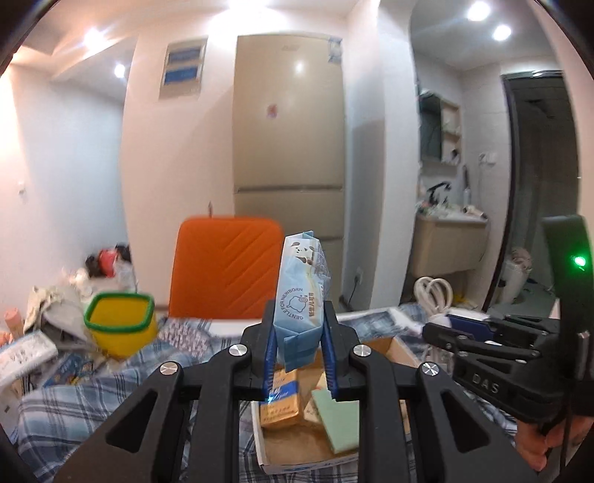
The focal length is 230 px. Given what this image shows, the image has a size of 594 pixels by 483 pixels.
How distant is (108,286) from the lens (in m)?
1.849

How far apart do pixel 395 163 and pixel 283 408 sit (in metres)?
1.239

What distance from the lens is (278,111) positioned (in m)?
0.882

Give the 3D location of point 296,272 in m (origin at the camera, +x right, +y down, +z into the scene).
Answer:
(0.000, 0.013, 0.118)

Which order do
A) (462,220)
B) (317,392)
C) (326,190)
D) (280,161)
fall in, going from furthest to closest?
(462,220) → (326,190) → (280,161) → (317,392)

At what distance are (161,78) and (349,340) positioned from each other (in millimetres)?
1882

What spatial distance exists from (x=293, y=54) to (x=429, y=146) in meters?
1.297

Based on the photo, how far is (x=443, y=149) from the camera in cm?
149.4

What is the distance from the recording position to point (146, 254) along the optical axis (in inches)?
58.27

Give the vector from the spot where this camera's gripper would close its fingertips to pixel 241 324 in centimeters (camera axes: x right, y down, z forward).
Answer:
(-11.5, 12.6, 31.8)

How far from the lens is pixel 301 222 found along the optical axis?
1057mm

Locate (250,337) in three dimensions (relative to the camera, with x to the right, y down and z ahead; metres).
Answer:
(-0.019, 0.038, 0.089)

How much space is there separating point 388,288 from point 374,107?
112.4cm

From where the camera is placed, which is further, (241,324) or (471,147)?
(471,147)

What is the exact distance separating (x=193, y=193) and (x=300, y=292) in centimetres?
152.6

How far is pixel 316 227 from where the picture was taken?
1.077 metres

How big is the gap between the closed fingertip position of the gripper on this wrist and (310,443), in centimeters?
21.7

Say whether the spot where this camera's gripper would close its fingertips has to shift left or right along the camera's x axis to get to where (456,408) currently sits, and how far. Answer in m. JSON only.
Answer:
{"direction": "right", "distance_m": 0.051}

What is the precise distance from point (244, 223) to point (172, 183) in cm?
109.0

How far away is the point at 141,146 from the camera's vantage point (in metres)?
1.226

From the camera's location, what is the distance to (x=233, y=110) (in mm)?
847

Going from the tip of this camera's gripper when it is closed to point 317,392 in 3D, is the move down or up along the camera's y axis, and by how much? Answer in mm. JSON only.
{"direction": "down", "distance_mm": 150}

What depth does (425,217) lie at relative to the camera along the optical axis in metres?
1.236

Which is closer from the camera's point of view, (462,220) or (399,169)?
(399,169)

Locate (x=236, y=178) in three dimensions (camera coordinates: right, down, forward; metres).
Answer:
(-0.261, -0.305, 0.948)

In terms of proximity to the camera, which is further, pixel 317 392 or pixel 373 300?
pixel 373 300

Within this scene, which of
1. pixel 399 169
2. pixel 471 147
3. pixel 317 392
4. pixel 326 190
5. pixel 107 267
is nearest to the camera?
pixel 317 392
